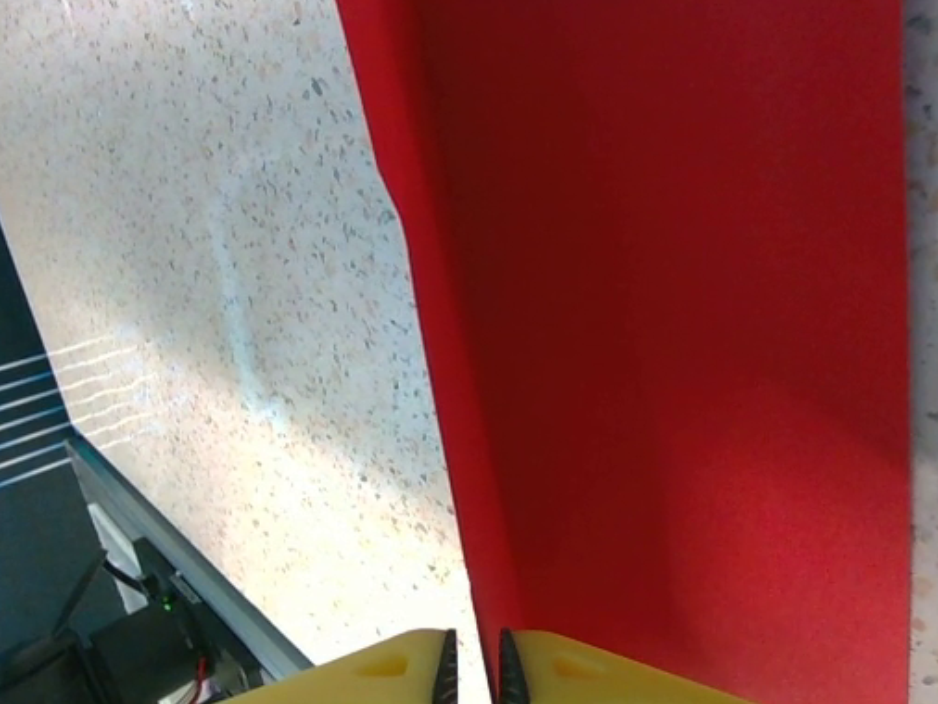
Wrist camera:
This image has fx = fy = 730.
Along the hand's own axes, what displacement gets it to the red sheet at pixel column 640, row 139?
right by 0.027 m, up by 0.057 m, forward by 0.057 m

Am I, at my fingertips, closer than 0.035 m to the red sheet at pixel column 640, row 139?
no

